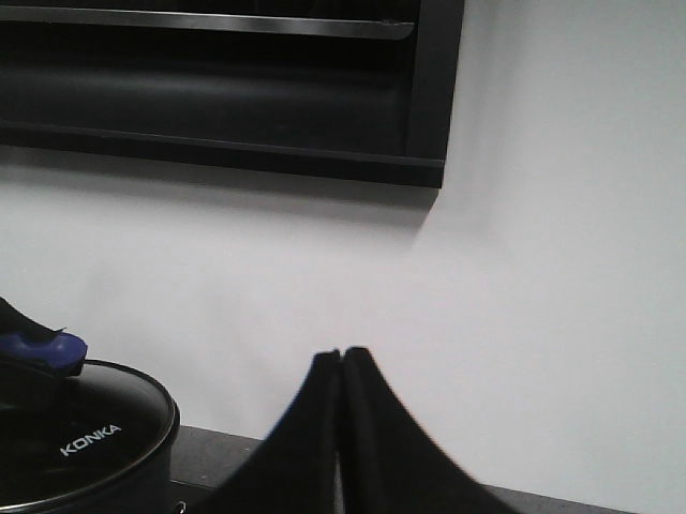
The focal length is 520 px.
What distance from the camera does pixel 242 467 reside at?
7.1 cm

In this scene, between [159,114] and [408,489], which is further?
[159,114]

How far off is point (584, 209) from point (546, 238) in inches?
1.71

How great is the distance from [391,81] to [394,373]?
0.297 meters

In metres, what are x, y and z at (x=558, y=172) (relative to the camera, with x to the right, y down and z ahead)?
(0.200, -0.069, 0.499)

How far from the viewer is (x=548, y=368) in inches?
20.92

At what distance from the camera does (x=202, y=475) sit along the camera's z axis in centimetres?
51.6

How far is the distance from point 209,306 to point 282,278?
9.2cm

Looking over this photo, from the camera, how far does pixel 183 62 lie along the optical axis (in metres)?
0.523

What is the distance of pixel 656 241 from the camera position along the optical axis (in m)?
0.495

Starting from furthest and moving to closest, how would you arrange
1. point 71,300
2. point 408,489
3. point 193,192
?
point 71,300 → point 193,192 → point 408,489

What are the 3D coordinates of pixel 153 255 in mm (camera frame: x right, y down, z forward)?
(-215, 11, 588)

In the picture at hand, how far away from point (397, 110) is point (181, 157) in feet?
0.693

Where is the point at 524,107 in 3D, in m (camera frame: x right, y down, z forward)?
(0.166, -0.129, 0.492)

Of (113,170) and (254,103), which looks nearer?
(254,103)

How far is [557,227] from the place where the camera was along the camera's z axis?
50.8 cm

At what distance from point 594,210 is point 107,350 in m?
0.550

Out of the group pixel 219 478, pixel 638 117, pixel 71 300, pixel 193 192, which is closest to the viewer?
pixel 638 117

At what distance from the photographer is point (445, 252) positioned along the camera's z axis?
1.742 feet

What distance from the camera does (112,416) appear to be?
32.2 cm

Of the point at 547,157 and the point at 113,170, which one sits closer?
the point at 547,157

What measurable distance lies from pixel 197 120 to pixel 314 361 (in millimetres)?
451

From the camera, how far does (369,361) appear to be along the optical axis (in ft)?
0.343
